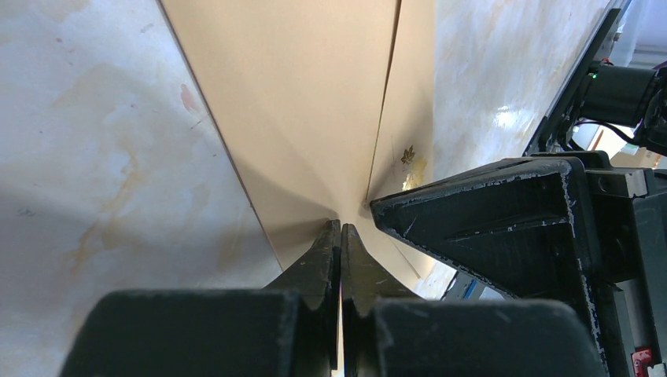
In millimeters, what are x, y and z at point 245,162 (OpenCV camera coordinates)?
(-30, -8, 108)

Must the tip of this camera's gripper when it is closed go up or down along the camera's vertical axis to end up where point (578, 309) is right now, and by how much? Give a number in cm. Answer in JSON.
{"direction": "down", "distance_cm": 3.3}

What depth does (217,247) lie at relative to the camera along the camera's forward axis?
112mm

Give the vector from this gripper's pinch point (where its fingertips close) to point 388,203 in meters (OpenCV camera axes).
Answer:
(0.023, -0.013, 0.007)

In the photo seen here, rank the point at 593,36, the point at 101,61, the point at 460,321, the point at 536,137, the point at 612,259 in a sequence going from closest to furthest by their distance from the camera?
the point at 460,321 → the point at 101,61 → the point at 612,259 → the point at 536,137 → the point at 593,36

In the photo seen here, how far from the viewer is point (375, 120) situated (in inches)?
5.81

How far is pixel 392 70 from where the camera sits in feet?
0.470

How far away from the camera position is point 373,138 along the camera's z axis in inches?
5.95

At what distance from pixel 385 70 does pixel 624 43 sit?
1.917 feet

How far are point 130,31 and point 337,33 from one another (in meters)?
0.064

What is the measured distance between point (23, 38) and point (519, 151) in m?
0.366

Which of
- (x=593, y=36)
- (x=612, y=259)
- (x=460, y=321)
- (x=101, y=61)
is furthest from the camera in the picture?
(x=593, y=36)

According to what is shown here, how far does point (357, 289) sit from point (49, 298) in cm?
7.4

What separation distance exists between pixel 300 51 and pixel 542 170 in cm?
10.6

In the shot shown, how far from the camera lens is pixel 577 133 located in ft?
1.551

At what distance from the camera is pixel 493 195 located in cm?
15.2

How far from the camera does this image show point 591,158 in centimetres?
14.0

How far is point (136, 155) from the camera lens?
8.4 cm

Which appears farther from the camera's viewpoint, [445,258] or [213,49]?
[445,258]

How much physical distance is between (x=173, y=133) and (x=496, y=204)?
0.133 m

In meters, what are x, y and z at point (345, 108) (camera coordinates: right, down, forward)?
(0.003, -0.031, 0.132)

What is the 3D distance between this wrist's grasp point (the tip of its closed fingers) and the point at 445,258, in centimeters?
5.1

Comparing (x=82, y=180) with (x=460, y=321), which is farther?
(x=82, y=180)

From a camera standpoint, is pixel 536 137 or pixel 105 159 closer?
pixel 105 159

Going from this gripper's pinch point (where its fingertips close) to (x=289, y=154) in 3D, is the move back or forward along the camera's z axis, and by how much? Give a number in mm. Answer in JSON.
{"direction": "back", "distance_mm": 30}

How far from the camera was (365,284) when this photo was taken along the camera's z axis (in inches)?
3.17

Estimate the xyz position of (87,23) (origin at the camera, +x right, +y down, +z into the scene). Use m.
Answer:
(-0.051, -0.034, 0.068)
